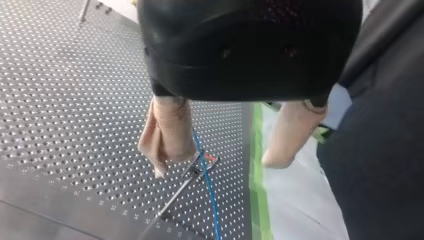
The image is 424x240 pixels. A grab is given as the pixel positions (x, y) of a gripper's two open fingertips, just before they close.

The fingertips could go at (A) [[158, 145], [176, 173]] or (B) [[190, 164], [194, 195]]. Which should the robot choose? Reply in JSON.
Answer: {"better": "B", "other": "finger_hits_object"}

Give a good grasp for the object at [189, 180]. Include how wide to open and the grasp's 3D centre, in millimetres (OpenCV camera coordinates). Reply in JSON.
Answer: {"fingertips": [[179, 163], [198, 193]], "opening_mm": 58, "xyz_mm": [-42, 76, 476]}

